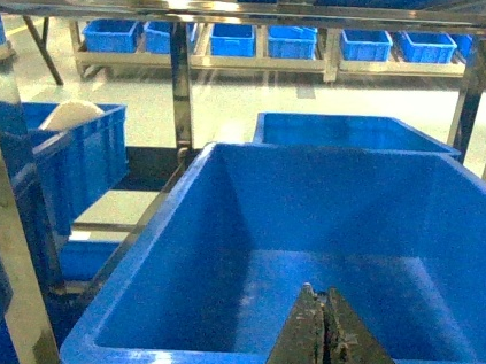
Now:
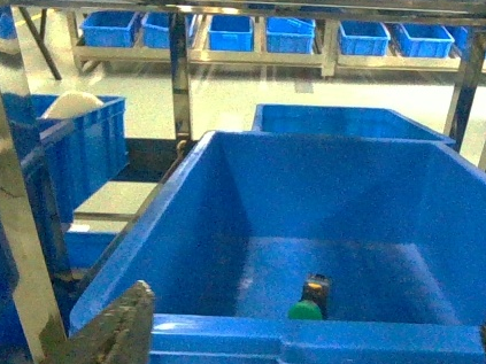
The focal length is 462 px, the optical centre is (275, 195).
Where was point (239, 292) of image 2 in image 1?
[240, 308]
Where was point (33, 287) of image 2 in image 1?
[26, 308]
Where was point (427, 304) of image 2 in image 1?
[433, 322]
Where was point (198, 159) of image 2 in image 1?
[198, 172]
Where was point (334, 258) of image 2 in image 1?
[337, 273]
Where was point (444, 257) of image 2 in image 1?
[449, 273]
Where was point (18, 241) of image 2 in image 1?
[11, 263]
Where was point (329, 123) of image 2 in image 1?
[331, 132]
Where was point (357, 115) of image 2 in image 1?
[360, 124]
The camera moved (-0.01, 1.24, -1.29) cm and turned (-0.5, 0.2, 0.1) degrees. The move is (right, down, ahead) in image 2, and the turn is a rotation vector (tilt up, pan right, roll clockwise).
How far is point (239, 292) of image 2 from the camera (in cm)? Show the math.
In image 1: (240, 308)
Lens distortion: small
With the camera's turn undone = (240, 308) rotated by (0.5, -0.2, -0.1) degrees = (239, 304)
Parallax in y = 304 - 292 = 12 px
Pixels from centre = 304 - 195 = 109 px
Depth = (focal length * move down - pixels from centre * move ahead) / parallax = (462 * 1.24 - 109 * (-1.29)) / 12 = (572.88 - (-140.61)) / 12 = 713.49 / 12 = 59.5 cm
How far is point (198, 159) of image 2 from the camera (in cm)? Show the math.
In image 1: (198, 172)
Lens distortion: small
With the camera's turn undone = (198, 172) rotated by (0.5, -0.2, -0.1) degrees = (196, 168)
Parallax in y = 168 - 159 = 9 px, too small to triangulate
Estimated depth ~ 55.1 cm
